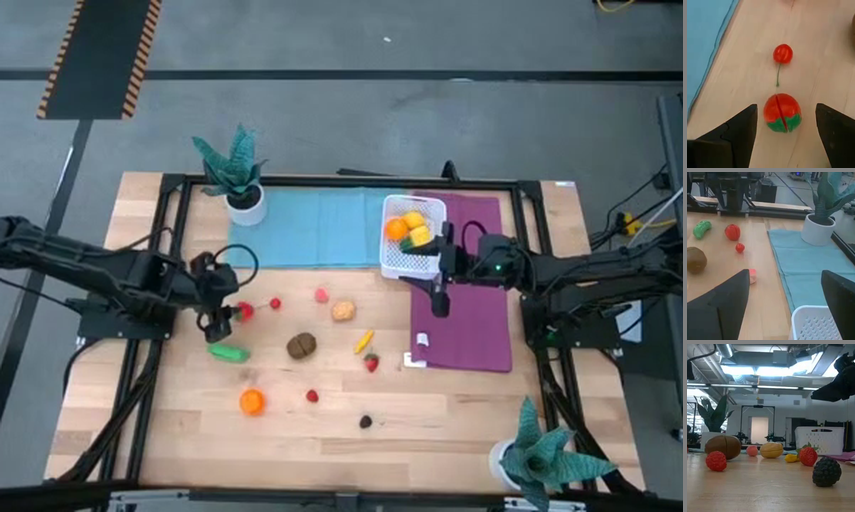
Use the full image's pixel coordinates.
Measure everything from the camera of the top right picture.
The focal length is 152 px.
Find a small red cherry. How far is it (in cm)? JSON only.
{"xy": [782, 53], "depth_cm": 19.1}
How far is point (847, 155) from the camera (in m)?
0.060
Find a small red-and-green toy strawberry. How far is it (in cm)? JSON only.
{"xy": [782, 112], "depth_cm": 15.8}
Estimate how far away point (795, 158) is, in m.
0.187
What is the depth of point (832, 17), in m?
0.219
